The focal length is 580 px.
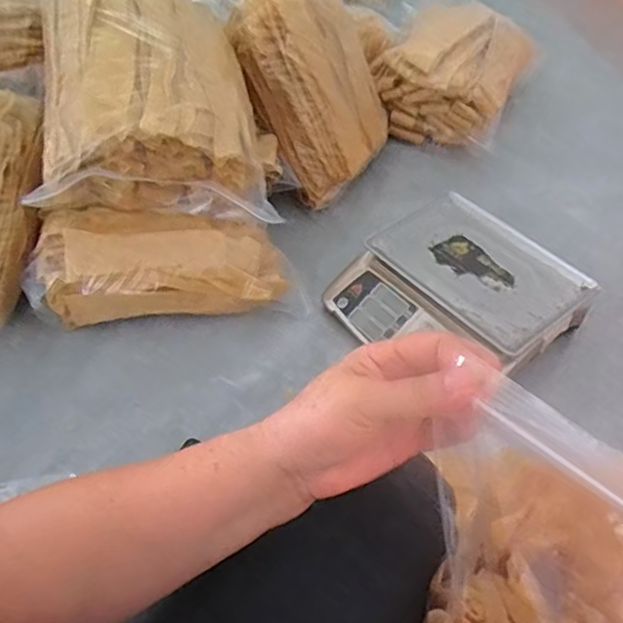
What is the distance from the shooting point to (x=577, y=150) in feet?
4.691

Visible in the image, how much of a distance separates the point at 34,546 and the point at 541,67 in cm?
179.7

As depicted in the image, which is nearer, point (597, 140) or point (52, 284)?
point (52, 284)

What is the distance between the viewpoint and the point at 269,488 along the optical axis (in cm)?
32.1

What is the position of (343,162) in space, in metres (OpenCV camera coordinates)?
(0.064, -0.309, 1.228)

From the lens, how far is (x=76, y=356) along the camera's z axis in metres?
1.011

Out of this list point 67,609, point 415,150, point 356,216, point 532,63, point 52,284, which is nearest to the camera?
point 67,609

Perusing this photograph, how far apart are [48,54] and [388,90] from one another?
0.739m

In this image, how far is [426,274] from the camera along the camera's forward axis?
102.9 cm

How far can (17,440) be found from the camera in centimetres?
93.7

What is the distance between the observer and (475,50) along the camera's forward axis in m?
1.382

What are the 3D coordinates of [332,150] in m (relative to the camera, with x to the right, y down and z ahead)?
(0.040, -0.327, 1.202)

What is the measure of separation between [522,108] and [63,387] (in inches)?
50.75

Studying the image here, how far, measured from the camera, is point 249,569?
0.345m

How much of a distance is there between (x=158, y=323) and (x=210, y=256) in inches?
6.27

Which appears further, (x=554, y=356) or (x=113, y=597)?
(x=554, y=356)

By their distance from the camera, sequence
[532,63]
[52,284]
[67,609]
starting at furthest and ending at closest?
[532,63] → [52,284] → [67,609]

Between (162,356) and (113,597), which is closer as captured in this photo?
(113,597)

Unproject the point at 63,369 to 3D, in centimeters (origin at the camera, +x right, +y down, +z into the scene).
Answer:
(-43.8, 10.2, 99.4)

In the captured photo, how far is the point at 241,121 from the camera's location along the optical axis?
97.1 cm

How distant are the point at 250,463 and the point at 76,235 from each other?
2.623ft

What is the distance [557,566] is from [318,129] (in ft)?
3.240

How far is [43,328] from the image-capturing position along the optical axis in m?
1.031
